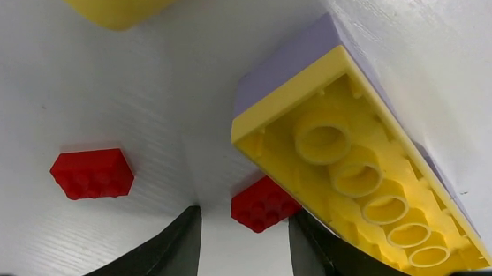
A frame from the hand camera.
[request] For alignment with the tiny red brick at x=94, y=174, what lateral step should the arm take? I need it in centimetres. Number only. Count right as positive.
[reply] -5.3
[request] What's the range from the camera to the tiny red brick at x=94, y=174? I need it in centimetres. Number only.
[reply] 12.3
